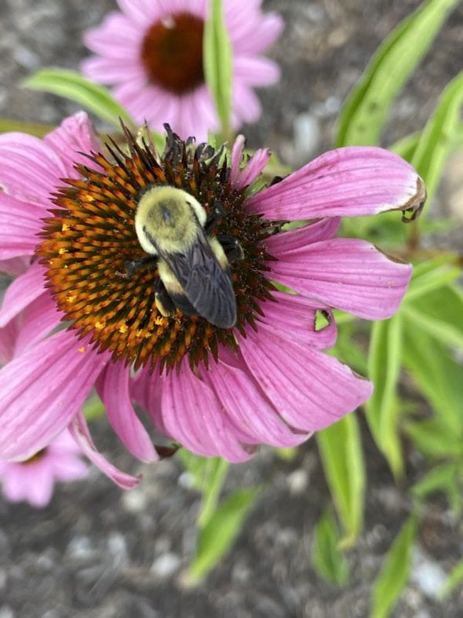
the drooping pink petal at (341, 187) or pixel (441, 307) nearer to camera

The drooping pink petal at (341, 187).

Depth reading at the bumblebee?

5.1 inches.

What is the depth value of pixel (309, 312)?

5.6 inches.

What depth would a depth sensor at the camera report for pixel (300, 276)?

5.5 inches.

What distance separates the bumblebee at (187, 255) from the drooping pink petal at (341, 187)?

0.9 inches.

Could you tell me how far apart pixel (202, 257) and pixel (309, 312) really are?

0.9 inches.

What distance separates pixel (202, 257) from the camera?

5.0 inches.

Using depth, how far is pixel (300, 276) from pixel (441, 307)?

2.3 inches.

